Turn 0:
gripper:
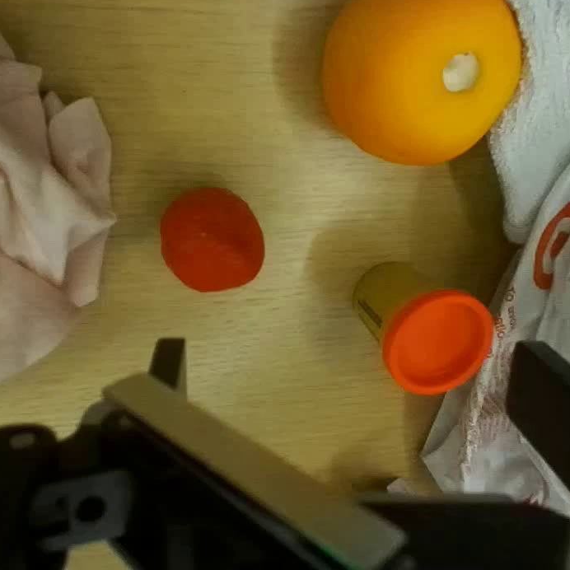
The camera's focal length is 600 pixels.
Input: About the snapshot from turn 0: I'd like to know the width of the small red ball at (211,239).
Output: The width across the small red ball at (211,239) works out to 4.2 centimeters.
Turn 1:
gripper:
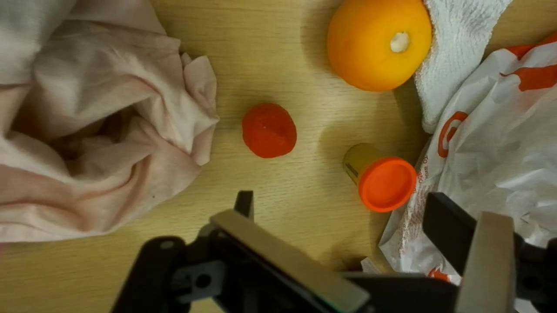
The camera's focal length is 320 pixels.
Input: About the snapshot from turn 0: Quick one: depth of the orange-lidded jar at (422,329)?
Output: The distance between the lens and the orange-lidded jar at (422,329) is 27.0 centimeters.
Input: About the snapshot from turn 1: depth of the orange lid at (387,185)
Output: The distance between the lens and the orange lid at (387,185) is 27.8 centimeters.
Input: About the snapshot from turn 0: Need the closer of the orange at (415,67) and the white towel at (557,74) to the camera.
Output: Of the orange at (415,67) and the white towel at (557,74), the lower depth value goes to the orange.
